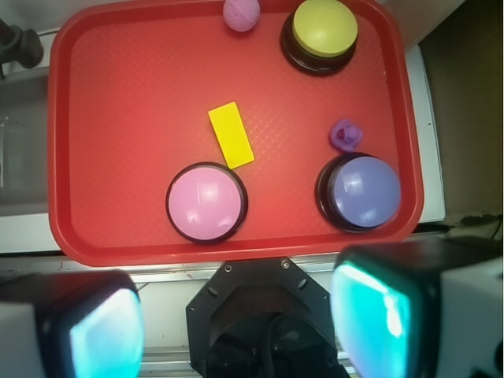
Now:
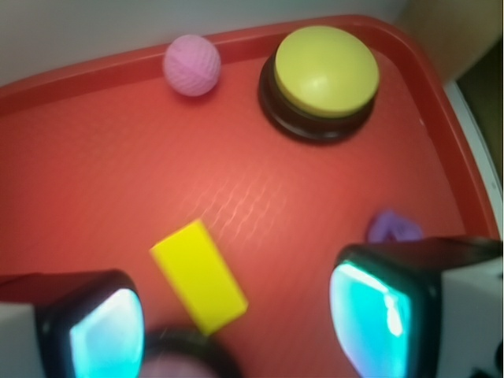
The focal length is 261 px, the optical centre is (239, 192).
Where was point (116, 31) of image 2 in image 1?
out of view
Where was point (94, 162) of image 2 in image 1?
[171, 64]
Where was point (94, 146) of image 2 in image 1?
[171, 54]
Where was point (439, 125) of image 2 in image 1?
[394, 75]
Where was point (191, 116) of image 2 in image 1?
[236, 44]
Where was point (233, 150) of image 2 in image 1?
[259, 69]
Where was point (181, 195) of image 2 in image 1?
[223, 92]
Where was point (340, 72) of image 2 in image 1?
[332, 29]
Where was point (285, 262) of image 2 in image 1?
[280, 140]
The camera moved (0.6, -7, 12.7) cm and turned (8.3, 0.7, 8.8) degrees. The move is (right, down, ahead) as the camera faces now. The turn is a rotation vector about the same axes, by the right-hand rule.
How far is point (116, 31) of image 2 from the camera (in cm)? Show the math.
Match in image 1: out of view, so can't triangulate
Estimated depth ≈ 19.3 cm
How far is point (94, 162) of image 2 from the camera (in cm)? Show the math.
Match in image 1: (171, 64)
Lens distortion: small
With the camera's turn undone = (171, 64) rotated by (-8.3, -0.7, -8.8) degrees = (156, 119)
Parallax in x = 156 − 94 = 62 px
Pixels from centre = 156 − 239 = -83 px
Depth = (focal length × move right − pixels from centre × move ahead) ÷ parallax = (261 × 0.6 − (-83) × 12.7) ÷ 62 = (156.6 − (-1054.1)) ÷ 62 = 1210.7 ÷ 62 = 19.5 cm
